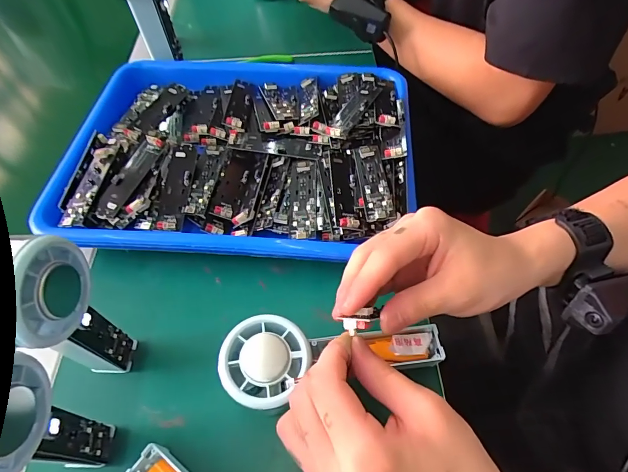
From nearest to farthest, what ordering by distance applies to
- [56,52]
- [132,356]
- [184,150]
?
[132,356]
[184,150]
[56,52]

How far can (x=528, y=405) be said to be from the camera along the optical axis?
0.318 metres

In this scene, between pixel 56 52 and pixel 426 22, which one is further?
pixel 56 52

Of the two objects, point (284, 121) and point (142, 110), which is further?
point (142, 110)

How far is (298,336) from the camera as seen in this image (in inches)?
9.80

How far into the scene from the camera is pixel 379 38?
0.447 metres

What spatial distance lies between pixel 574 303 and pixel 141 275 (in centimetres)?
35.0

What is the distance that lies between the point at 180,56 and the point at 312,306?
0.391m

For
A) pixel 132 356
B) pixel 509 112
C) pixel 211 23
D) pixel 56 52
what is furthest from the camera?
pixel 56 52

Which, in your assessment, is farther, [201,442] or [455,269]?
[201,442]

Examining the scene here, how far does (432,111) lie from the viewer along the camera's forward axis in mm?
600

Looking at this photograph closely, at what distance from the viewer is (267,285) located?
0.333m

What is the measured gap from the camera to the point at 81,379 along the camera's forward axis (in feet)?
0.950

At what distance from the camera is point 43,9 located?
889 millimetres

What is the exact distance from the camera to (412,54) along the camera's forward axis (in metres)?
0.460

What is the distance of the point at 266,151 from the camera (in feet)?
1.214

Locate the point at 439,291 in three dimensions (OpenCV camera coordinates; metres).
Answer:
(0.077, 0.034, 0.235)

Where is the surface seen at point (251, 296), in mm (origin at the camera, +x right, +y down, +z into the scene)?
(-54, 52, 328)

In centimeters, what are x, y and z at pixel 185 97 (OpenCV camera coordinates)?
(-14.7, -15.8, 43.4)

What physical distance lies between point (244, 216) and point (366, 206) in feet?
0.344

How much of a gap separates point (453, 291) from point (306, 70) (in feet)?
1.032

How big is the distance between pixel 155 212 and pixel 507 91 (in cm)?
37.3

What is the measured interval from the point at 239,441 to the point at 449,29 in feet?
1.520
